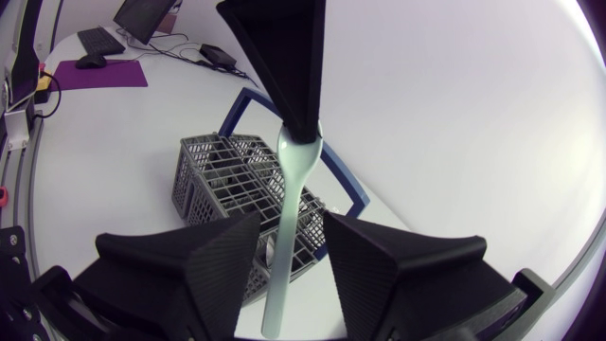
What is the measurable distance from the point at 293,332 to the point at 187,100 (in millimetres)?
631

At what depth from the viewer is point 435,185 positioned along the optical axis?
24.09 inches

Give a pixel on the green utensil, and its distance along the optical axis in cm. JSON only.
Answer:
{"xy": [288, 218], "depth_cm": 12.9}

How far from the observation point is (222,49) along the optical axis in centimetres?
115.7

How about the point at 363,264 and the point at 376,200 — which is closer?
the point at 363,264

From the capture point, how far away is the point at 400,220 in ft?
2.210

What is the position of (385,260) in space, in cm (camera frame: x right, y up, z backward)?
(2.7, -2.9, -5.4)

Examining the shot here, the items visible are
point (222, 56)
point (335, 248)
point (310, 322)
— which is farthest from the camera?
point (222, 56)

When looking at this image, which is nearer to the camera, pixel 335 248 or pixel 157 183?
pixel 335 248

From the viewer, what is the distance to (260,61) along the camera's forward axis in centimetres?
11.6

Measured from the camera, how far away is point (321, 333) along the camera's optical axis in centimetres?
24.8

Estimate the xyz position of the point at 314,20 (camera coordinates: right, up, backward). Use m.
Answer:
(0.012, 0.082, -0.107)

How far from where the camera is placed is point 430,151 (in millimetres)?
613

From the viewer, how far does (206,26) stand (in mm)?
1251

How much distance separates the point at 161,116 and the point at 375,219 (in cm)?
65.4

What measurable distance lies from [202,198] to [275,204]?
90 mm

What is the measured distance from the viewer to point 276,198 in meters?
0.267

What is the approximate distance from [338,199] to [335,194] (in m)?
0.018
